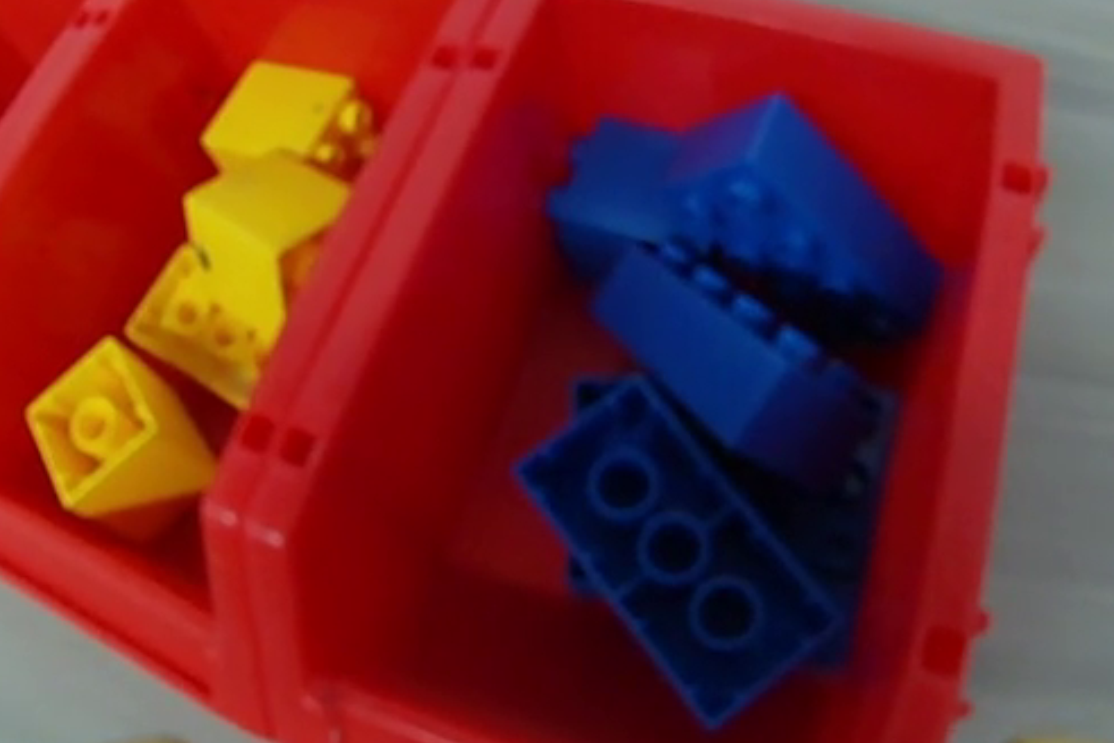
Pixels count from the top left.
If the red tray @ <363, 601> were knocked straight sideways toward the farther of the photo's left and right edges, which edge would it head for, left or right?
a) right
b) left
a)
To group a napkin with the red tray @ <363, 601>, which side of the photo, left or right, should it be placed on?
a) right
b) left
b)
